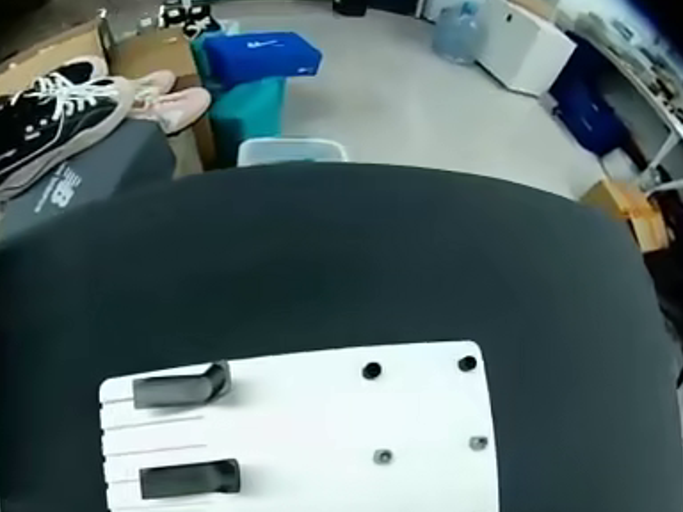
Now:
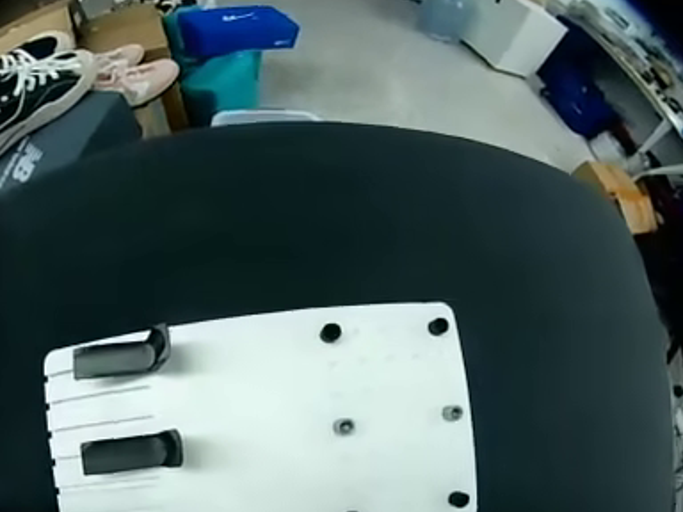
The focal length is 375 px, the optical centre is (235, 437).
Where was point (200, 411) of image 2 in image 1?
[250, 441]
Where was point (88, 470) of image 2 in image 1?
[146, 494]
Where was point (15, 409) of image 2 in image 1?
[64, 432]
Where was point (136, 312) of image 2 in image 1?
[184, 343]
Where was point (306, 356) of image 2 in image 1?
[349, 391]
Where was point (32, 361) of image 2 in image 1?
[85, 387]
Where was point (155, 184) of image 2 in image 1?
[204, 220]
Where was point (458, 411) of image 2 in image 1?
[483, 441]
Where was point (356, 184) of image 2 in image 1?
[391, 225]
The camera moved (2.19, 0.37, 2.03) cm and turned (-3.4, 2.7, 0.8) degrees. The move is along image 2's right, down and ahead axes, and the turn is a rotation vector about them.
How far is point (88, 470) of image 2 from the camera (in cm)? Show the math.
Match in image 1: (146, 494)
Lens distortion: too large to triangulate
Depth ≈ 21.9 cm
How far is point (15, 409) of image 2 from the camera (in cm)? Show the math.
Match in image 1: (64, 432)
Lens distortion: too large to triangulate
Depth ≈ 25.5 cm
